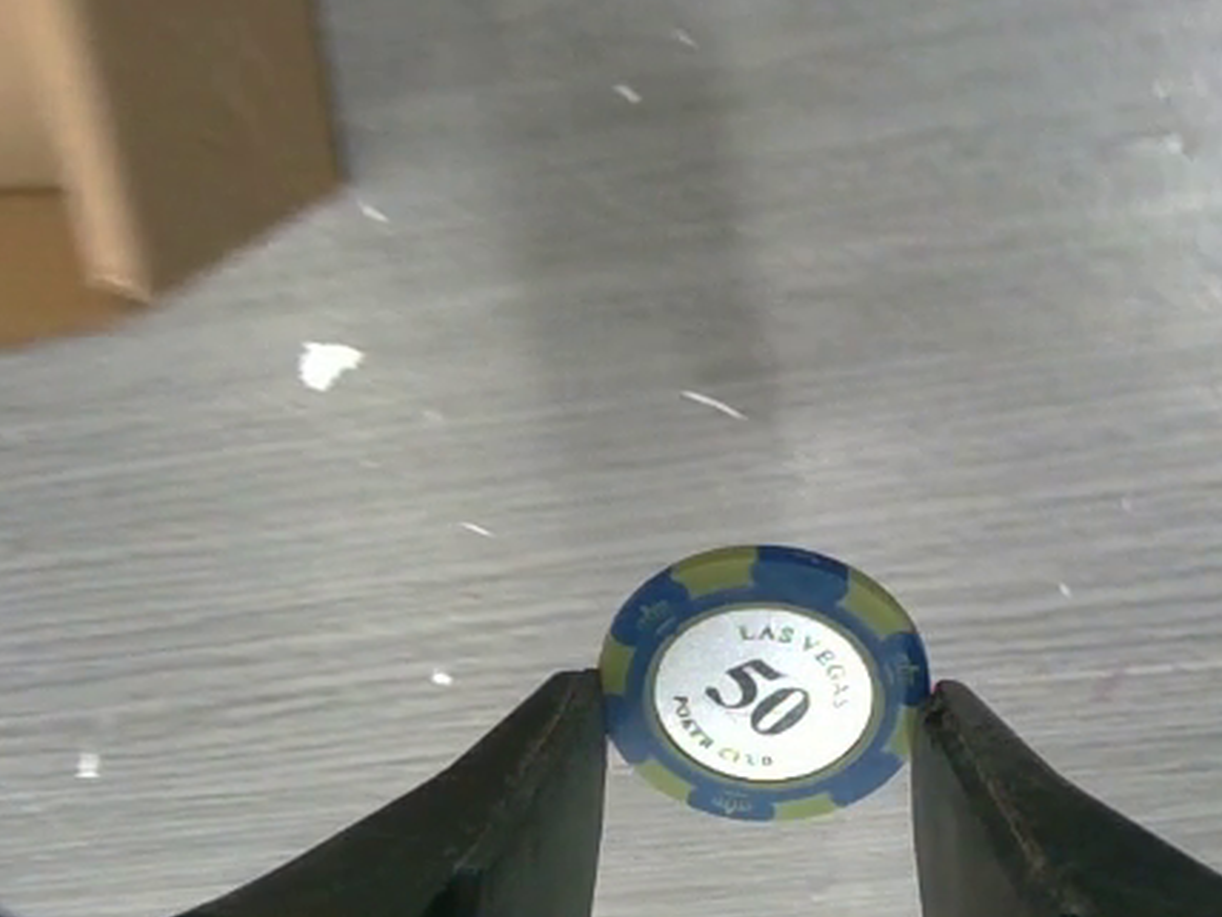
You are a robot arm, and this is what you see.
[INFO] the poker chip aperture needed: 0.04 m.
